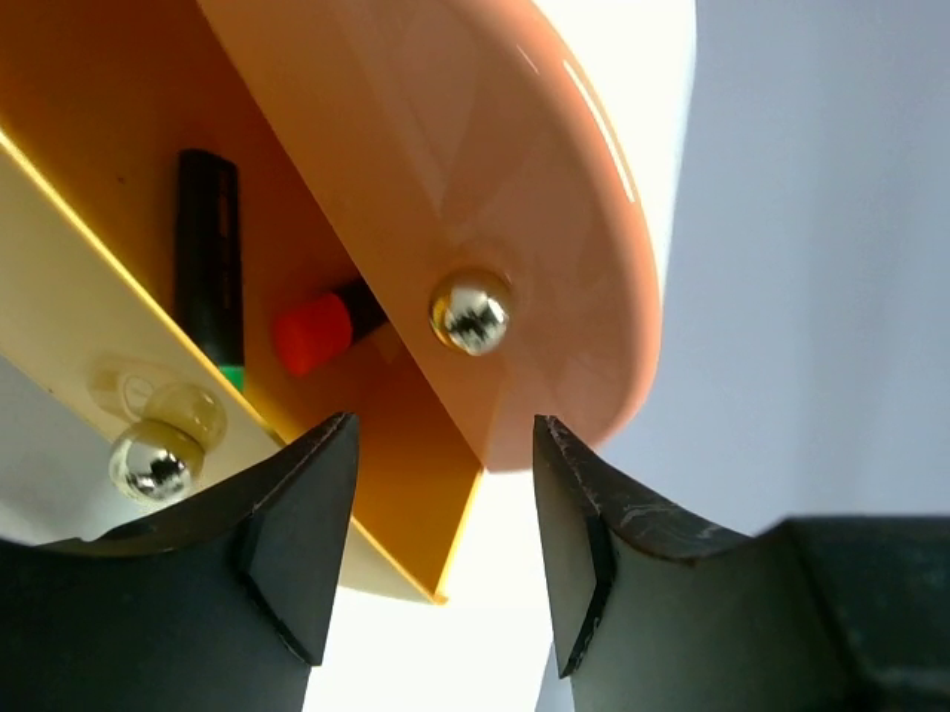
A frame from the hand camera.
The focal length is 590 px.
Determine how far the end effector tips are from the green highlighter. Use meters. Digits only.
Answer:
0.105
